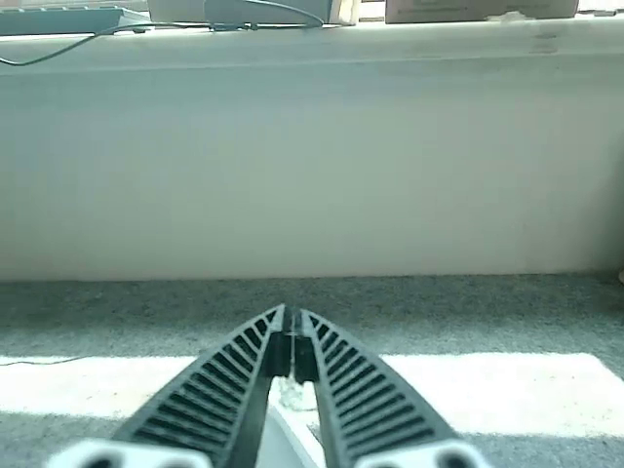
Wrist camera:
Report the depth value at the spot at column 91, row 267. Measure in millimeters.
About 549 mm from the camera.

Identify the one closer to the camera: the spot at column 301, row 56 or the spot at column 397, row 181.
The spot at column 301, row 56 is closest.

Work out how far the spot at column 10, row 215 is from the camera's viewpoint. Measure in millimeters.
521 mm.

